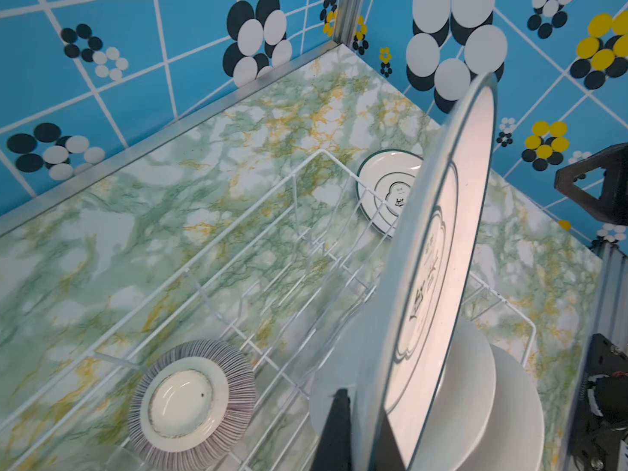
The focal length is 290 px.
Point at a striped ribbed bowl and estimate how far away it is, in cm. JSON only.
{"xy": [184, 462], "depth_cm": 24.7}
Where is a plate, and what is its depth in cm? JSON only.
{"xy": [462, 406], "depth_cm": 23.9}
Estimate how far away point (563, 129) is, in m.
0.542
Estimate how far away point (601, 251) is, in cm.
60.6
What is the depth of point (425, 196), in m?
0.071
